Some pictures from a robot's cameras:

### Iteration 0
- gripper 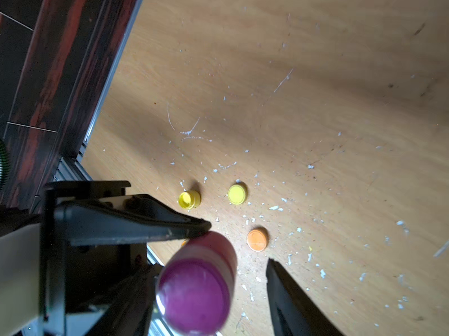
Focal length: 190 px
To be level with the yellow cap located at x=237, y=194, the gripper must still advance 0.210 meters.

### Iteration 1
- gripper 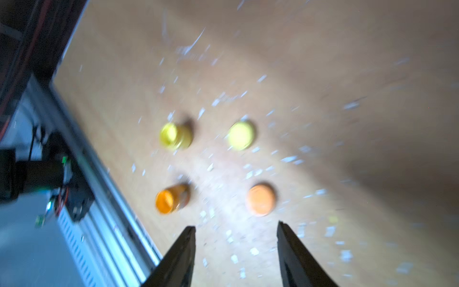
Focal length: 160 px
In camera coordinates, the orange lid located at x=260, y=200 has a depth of 0.191 meters.
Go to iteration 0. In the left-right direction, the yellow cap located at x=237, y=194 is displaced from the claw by 0.052 meters right.
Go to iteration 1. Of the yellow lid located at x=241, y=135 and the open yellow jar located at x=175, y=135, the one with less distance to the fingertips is the yellow lid.
